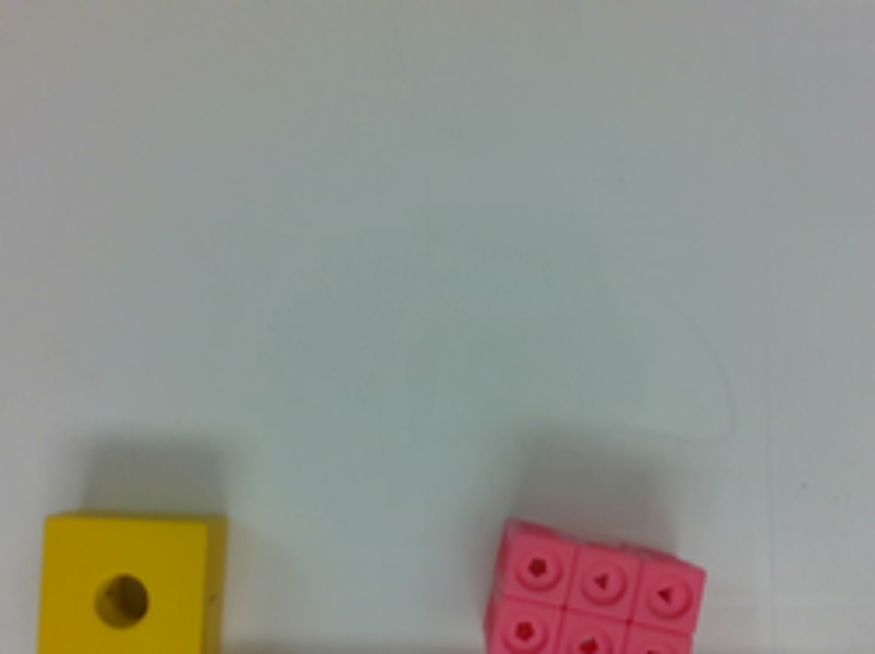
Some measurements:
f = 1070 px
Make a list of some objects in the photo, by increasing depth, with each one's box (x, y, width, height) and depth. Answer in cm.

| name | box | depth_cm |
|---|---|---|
| pink block | [567, 546, 77, 77] | 32.0 |
| pink block | [634, 553, 73, 80] | 32.1 |
| pink block | [497, 521, 81, 84] | 32.3 |

